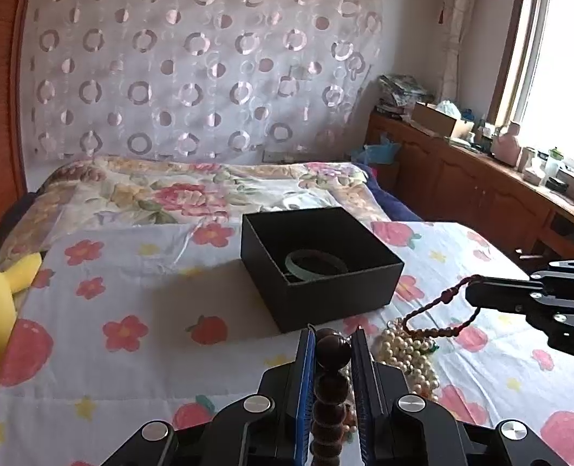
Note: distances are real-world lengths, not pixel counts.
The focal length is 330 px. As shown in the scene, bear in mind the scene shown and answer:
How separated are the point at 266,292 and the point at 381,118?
2122 millimetres

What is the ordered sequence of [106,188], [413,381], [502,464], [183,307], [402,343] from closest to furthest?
1. [502,464]
2. [413,381]
3. [402,343]
4. [183,307]
5. [106,188]

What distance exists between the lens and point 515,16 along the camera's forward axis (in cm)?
137.7

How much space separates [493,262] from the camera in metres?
0.452

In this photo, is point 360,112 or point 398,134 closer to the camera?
point 398,134

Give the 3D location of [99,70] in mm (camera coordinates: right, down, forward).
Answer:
(-1133, -959, 1570)

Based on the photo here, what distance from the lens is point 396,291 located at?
1.186ft

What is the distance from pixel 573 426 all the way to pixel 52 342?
1.624 feet

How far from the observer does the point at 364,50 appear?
6.496 ft

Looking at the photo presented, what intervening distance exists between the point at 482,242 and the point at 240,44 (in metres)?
1.827

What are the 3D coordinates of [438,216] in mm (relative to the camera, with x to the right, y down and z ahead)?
(836, -100, 1720)

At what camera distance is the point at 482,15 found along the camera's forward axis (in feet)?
5.276

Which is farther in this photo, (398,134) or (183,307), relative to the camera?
(398,134)

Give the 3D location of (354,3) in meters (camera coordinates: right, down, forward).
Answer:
(0.384, -1.530, 1.791)

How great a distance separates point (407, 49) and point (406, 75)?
8.18 inches

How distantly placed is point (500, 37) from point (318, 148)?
1.482 m

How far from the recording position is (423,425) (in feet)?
0.205

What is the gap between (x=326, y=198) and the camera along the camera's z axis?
126.4cm

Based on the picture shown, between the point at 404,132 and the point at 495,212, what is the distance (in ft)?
2.737

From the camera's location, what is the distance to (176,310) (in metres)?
0.295

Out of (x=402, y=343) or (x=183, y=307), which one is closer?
(x=402, y=343)

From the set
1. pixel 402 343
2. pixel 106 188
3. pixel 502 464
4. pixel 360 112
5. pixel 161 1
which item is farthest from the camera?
pixel 360 112

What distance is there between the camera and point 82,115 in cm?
166.0
